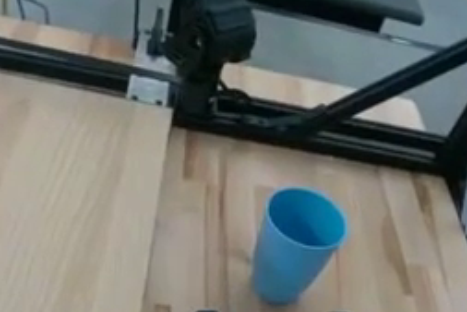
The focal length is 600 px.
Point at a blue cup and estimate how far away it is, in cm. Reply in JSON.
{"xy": [301, 248], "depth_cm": 53.4}
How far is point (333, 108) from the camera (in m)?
0.752
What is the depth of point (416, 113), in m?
0.898
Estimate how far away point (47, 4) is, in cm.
232.9
